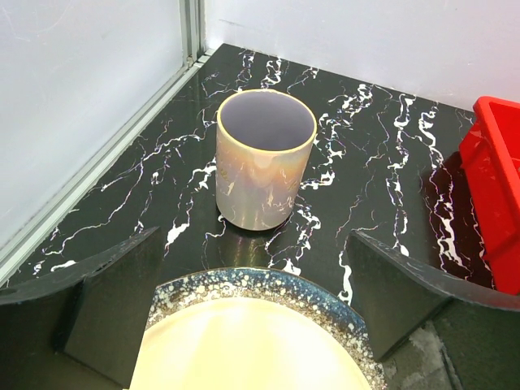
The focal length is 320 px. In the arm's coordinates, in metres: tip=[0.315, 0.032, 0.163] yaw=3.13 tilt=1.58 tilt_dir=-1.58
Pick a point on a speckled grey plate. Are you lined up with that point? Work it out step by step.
Speckled grey plate: at (244, 284)
Where the gripper would land if lowered vertically: (239, 335)
Error right in the image ≈ 0.003 m
Error up in the image ≈ 0.041 m
Image right, in the arm's axes = (cos(yaw), sin(yaw)) = (cos(3.13), sin(3.13)) = (-1.000, 0.012)
Image up, in the arm's axes = (-sin(yaw), cos(yaw)) = (-0.012, -1.000)
Move = error right × image right + error up × image up = 0.003 × (-1.000, 0.012) + 0.041 × (-0.012, -1.000) = (-0.003, -0.041) m
New position = tip + move = (0.315, 0.032) + (-0.003, -0.041) = (0.312, -0.009) m
Length of the move = √((-0.003)² + (-0.041)²) = 0.041 m
Lined up (within 0.02 m)? 0.041 ≥ 0.02, so no
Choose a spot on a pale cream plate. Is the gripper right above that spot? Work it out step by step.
Pale cream plate: at (253, 350)
Where the gripper would land if lowered vertically: (239, 335)
Error right in the image ≈ 0.012 m
Error up in the image ≈ -0.011 m
Image right, in the arm's axes = (cos(yaw), sin(yaw)) = (cos(3.13), sin(3.13)) = (-1.000, 0.012)
Image up, in the arm's axes = (-sin(yaw), cos(yaw)) = (-0.012, -1.000)
Move = error right × image right + error up × image up = 0.012 × (-1.000, 0.012) + (-0.011) × (-0.012, -1.000) = (-0.012, 0.011) m
New position = tip + move = (0.315, 0.032) + (-0.012, 0.011) = (0.303, 0.043) m
Length of the move = √((-0.012)² + 0.011²) = 0.016 m
Lined up (within 0.02 m)? 0.016 < 0.02, so yes
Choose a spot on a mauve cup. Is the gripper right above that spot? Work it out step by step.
Mauve cup: at (264, 158)
Where the gripper would land if lowered vertically: (239, 335)
Error right in the image ≈ 0.008 m
Error up in the image ≈ 0.104 m
Image right, in the arm's axes = (cos(yaw), sin(yaw)) = (cos(3.13), sin(3.13)) = (-1.000, 0.012)
Image up, in the arm's axes = (-sin(yaw), cos(yaw)) = (-0.012, -1.000)
Move = error right × image right + error up × image up = 0.008 × (-1.000, 0.012) + 0.104 × (-0.012, -1.000) = (-0.009, -0.104) m
New position = tip + move = (0.315, 0.032) + (-0.009, -0.104) = (0.306, -0.072) m
Length of the move = √((-0.009)² + (-0.104)²) = 0.104 m
Lined up (within 0.02 m)? 0.104 ≥ 0.02, so no
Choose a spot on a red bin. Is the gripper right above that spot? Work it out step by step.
Red bin: at (491, 187)
Where the gripper would land if lowered vertically: (239, 335)
Error right in the image ≈ 0.263 m
Error up in the image ≈ 0.150 m
Image right, in the arm's axes = (cos(yaw), sin(yaw)) = (cos(3.13), sin(3.13)) = (-1.000, 0.012)
Image up, in the arm's axes = (-sin(yaw), cos(yaw)) = (-0.012, -1.000)
Move = error right × image right + error up × image up = 0.263 × (-1.000, 0.012) + 0.150 × (-0.012, -1.000) = (-0.265, -0.147) m
New position = tip + move = (0.315, 0.032) + (-0.265, -0.147) = (0.050, -0.115) m
Length of the move = √((-0.265)² + (-0.147)²) = 0.303 m
Lined up (within 0.02 m)? 0.303 ≥ 0.02, so no
